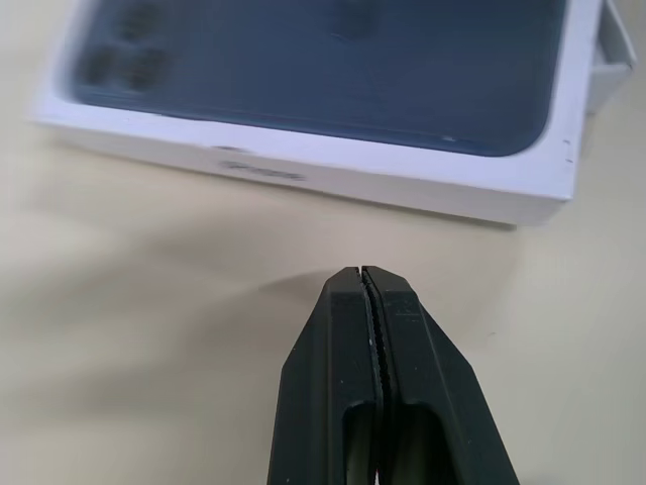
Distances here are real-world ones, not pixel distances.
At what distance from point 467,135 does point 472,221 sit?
33 mm

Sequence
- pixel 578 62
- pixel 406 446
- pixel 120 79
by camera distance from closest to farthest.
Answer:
pixel 406 446 < pixel 578 62 < pixel 120 79

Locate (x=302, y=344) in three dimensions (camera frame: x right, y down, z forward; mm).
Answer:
(-4, 18, 71)

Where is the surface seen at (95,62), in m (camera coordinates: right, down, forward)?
(-0.082, -0.066, 0.142)

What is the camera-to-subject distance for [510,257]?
122 mm

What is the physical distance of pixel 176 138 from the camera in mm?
125

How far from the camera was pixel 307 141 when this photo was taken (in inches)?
4.46

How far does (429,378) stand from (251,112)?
0.305 feet

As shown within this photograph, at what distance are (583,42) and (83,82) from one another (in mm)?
159

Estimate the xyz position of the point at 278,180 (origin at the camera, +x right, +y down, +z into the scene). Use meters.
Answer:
(-0.015, -0.021, 0.133)

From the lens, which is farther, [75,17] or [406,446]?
[75,17]

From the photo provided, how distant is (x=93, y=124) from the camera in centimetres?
13.5

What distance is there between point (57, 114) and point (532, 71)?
15.4 cm

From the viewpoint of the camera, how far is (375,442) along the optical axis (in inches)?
2.44

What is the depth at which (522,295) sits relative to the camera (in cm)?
11.9

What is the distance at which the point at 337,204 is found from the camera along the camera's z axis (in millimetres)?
135

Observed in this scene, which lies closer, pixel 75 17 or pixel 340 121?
pixel 340 121

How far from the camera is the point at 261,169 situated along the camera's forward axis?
0.418 feet

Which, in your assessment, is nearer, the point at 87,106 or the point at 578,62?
the point at 578,62

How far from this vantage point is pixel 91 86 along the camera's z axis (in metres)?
0.140

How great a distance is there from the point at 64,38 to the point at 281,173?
102 millimetres

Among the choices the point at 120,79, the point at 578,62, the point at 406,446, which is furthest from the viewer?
the point at 120,79
